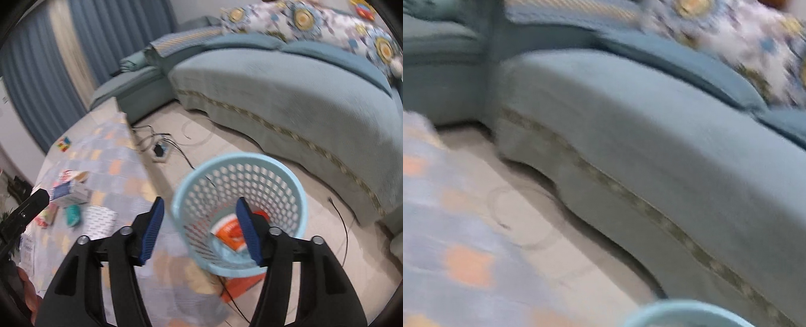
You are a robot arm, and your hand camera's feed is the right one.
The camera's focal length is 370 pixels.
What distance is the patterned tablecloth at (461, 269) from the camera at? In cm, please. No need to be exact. 30 centimeters
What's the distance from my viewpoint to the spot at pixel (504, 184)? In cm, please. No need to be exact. 118 centimeters
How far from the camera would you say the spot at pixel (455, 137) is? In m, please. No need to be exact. 1.39 meters
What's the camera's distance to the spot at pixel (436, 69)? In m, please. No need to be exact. 1.21 meters
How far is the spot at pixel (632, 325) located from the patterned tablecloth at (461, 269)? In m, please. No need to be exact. 0.20 meters
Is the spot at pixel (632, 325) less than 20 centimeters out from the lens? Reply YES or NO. NO
